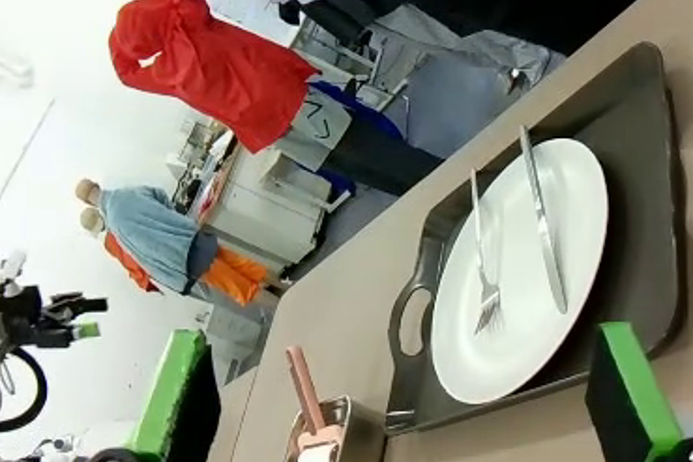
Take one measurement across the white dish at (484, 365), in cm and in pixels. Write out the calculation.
Real size ≈ 25.4 cm
Opposite edges: (456, 399), (584, 145)
Apparent size = sqrt((584 - 456)^2 + (399 - 145)^2) = 284 px
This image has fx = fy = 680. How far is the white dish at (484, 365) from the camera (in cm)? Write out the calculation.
Depth = focal length * real size / apparent size = 680 * 25.4 / 284 = 60.8 cm
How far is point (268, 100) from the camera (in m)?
2.702
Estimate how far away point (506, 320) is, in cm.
59.2
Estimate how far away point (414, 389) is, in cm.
69.9
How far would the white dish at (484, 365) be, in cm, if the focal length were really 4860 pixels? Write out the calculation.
Depth = focal length * real size / apparent size = 4860 * 25.4 / 284 = 434.7 cm
